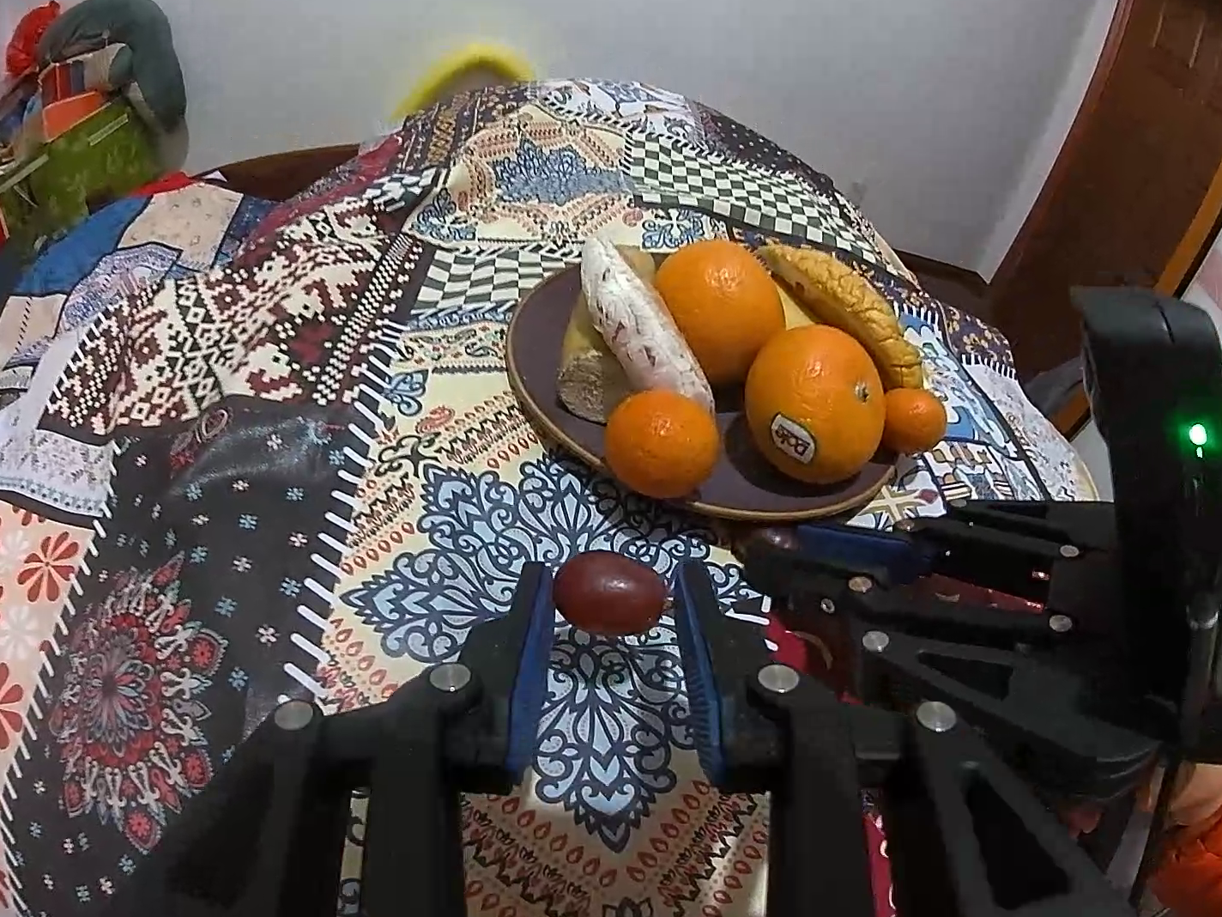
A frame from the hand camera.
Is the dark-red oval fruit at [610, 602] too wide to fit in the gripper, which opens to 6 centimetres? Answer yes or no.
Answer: No
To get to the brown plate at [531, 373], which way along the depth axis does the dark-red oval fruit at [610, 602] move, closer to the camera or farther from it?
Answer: Farther
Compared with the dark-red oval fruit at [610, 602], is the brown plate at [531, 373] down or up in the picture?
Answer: Up
